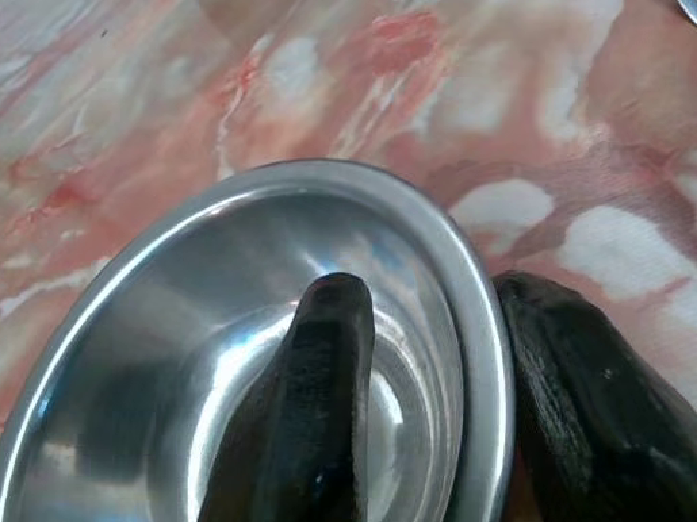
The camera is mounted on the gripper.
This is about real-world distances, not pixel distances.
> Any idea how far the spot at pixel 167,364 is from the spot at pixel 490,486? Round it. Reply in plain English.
Taking depth into account, the spot at pixel 167,364 and the spot at pixel 490,486 are 10 centimetres apart.
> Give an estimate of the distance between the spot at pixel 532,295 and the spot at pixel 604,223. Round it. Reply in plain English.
From the spot at pixel 532,295 to the spot at pixel 604,223 it is 6 centimetres.
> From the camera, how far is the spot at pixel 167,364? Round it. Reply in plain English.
The depth at the spot at pixel 167,364 is 15 centimetres.
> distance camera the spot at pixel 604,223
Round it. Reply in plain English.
The image puts the spot at pixel 604,223 at a depth of 13 centimetres.
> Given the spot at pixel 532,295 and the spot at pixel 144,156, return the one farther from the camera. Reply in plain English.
Seen from the camera, of the spot at pixel 532,295 and the spot at pixel 144,156 the further one is the spot at pixel 144,156.
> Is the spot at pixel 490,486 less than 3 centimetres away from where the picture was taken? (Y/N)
N.
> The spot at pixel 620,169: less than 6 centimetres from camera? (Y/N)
N.
